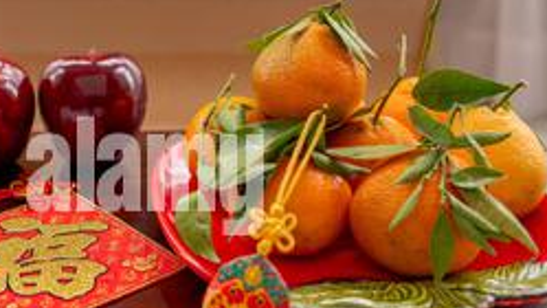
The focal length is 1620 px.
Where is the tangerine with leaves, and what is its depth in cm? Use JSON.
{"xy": [313, 67], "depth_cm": 102.6}
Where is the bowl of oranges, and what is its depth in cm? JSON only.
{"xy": [367, 183], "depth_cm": 101.7}
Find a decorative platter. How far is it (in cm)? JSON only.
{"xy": [361, 280], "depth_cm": 102.9}
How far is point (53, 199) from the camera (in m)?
1.169
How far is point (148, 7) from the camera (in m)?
1.483
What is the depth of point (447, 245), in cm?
98.6
